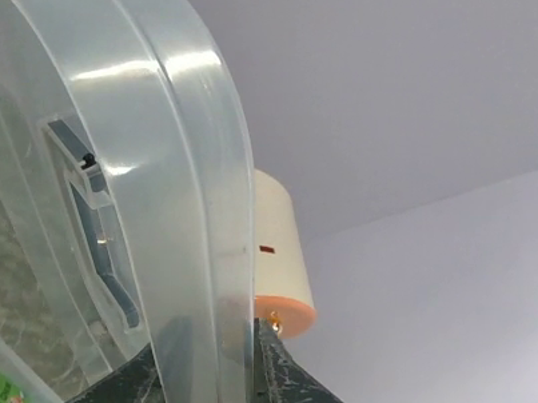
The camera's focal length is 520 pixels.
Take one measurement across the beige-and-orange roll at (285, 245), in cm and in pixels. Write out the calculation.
Actual span ≈ 18.3 cm
Endpoints: (285, 190), (285, 336)
Apparent span = 336 - 190 = 146 px
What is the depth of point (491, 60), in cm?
65.7
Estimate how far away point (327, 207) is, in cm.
94.4
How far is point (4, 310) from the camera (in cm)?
53.9
